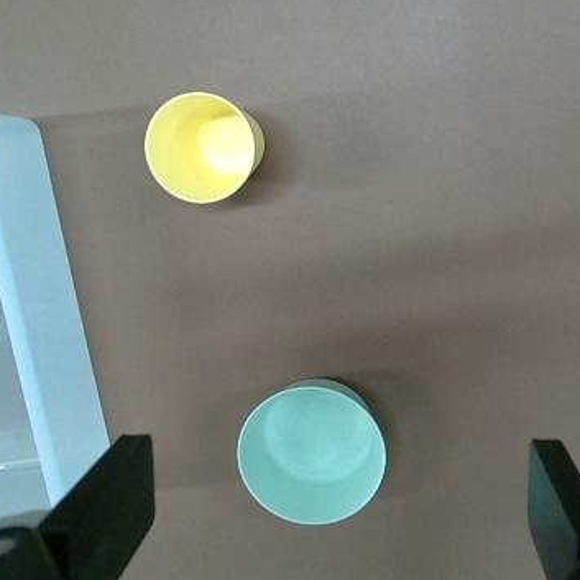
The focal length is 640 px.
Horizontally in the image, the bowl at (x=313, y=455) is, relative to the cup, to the right.
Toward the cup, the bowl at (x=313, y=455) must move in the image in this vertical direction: up.
